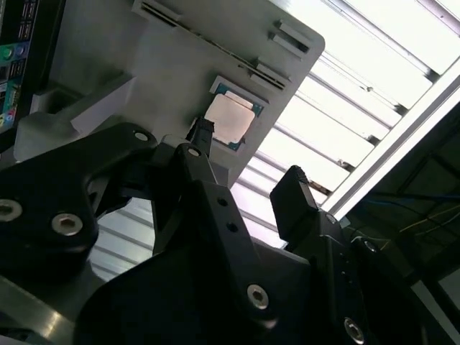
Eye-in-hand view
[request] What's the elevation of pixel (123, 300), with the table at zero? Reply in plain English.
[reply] Its height is 246 millimeters.
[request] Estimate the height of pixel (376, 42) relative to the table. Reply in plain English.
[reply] Its height is 0 millimeters.
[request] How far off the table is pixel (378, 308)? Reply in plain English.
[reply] Its height is 227 millimeters.
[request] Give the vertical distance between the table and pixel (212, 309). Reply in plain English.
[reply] Its height is 244 millimeters.
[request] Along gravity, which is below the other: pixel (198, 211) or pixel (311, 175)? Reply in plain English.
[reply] It's pixel (311, 175).
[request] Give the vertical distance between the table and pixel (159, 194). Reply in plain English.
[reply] It's 194 millimeters up.
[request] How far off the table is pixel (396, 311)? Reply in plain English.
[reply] It's 230 millimeters up.
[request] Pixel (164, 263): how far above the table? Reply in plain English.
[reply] Its height is 233 millimeters.
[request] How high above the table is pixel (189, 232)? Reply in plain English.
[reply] It's 217 millimeters up.
